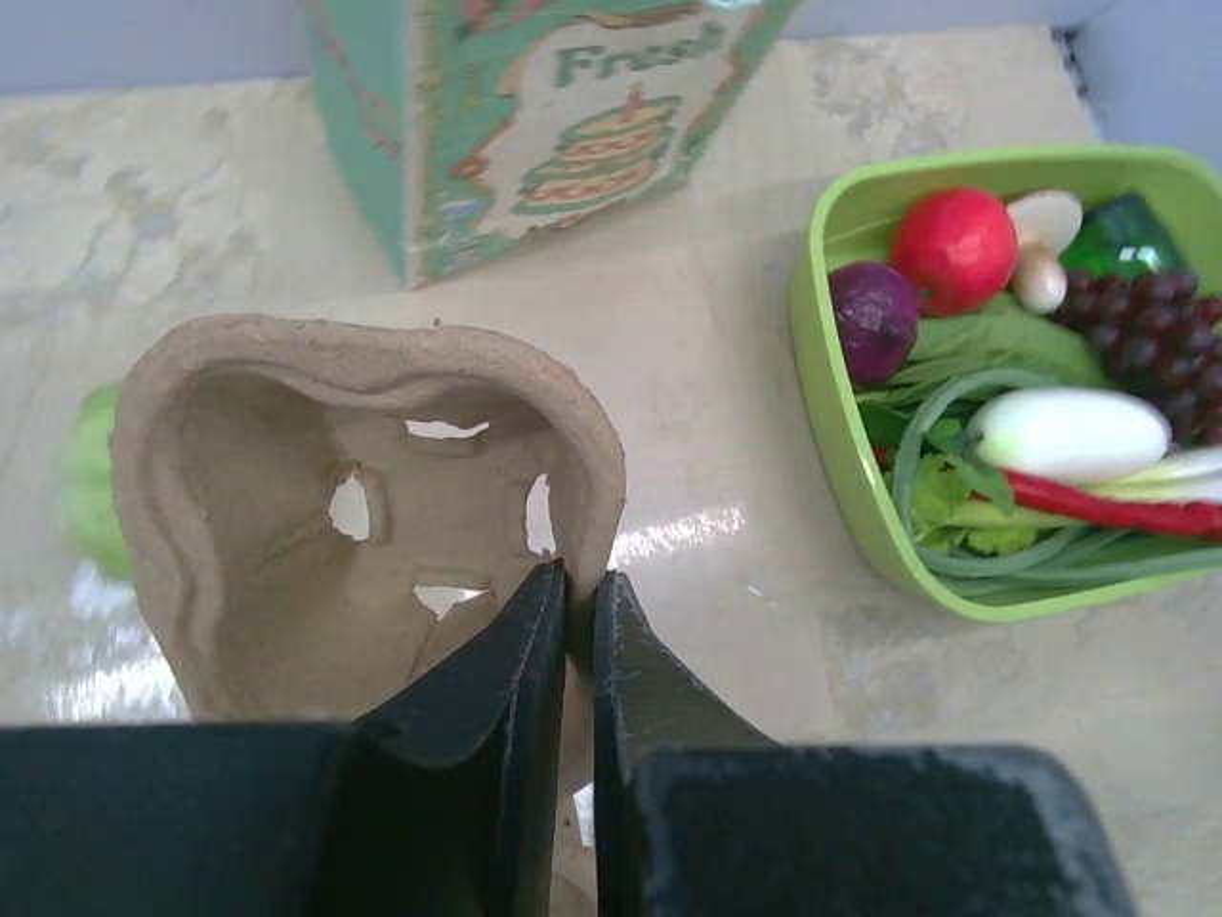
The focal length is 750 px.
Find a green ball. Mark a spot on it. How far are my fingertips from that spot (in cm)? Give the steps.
Where the fingertips would meet: at (581, 587), depth ≈ 14.8 cm
Green ball: at (86, 505), depth ≈ 30.7 cm
Forward = object depth - fingertip depth = 30.7 - 14.8 = 15.9 cm
Right of the fingertips ≈ -21.6 cm
Down from the fingertips ≈ -0.7 cm
Total distance = √(forward² + right² + down²) = √(15.9² + (-21.6)² + (-0.7)²) = 26.8 cm
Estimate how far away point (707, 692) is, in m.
0.087
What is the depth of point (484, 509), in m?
0.190
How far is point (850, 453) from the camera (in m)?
0.407
